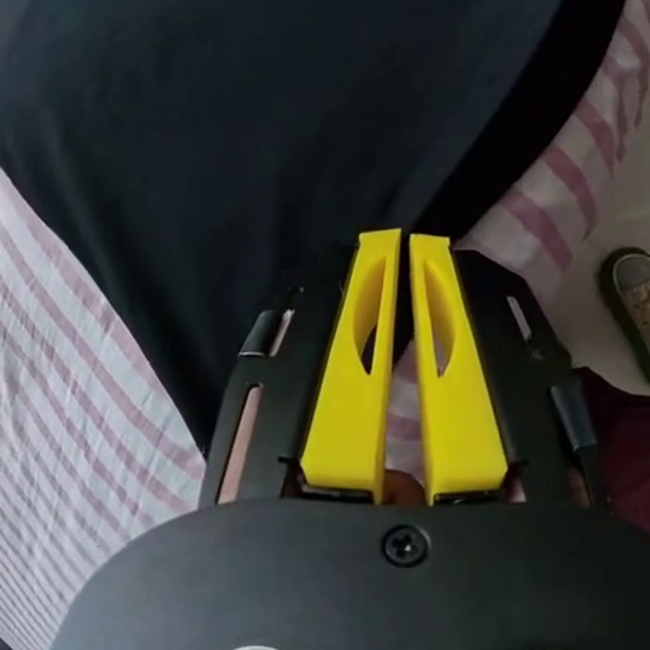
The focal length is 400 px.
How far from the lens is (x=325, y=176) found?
0.25 metres

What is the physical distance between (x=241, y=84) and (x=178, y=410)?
0.817 feet

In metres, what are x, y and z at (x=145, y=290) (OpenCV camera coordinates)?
(-0.140, -0.022, 0.298)

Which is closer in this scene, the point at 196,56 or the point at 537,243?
the point at 537,243

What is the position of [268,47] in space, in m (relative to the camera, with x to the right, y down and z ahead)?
(-0.049, -0.199, 0.247)

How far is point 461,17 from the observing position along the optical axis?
7.98 inches

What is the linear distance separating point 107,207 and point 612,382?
1.05 meters

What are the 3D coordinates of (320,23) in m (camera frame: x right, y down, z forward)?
(-0.011, -0.212, 0.234)

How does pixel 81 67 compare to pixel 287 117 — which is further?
pixel 81 67

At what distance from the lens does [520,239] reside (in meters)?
0.23

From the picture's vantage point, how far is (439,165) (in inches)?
8.78

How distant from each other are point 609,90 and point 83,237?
0.43m

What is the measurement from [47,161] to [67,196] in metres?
0.05

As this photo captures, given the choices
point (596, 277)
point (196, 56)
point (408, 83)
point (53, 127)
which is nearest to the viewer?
point (408, 83)

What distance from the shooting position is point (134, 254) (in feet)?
0.98

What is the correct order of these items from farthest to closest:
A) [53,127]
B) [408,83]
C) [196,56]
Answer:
[53,127] > [196,56] > [408,83]

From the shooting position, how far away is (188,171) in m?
0.28

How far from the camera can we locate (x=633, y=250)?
2.433 ft

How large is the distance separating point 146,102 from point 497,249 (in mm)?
294

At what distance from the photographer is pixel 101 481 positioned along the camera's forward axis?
0.34m

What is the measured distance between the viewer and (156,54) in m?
0.28
